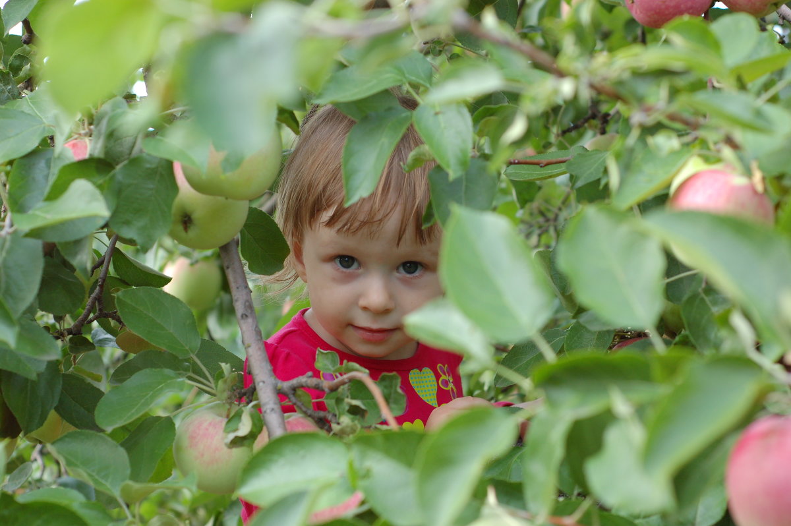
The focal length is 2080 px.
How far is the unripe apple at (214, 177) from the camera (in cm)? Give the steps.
Opposite edges: (184, 177), (281, 153)
Real size ≈ 5.4 cm
Size in the image = √((281 - 184)² + (177 - 153)²) = 100 px
Depth = focal length · real size / size in the image = 2080 · 5.4 / 100 = 112.3 cm
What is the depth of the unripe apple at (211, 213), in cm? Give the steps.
Opposite edges: (178, 163), (179, 243)
Real size ≈ 4.5 cm
Size in the image = √((179 - 178)² + (243 - 163)²) = 80 px
Depth = focal length · real size / size in the image = 2080 · 4.5 / 80 = 117.0 cm
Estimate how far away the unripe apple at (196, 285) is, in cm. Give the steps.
Opposite edges: (163, 288), (220, 288)
Real size ≈ 4.6 cm
Size in the image = 220 - 163 = 57 px
Depth = focal length · real size / size in the image = 2080 · 4.6 / 57 = 167.9 cm
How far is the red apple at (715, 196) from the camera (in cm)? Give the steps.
Opposite edges: (669, 198), (775, 215)
Real size ≈ 5.0 cm
Size in the image = √((775 - 669)² + (215 - 198)²) = 107 px
Depth = focal length · real size / size in the image = 2080 · 5.0 / 107 = 97.2 cm
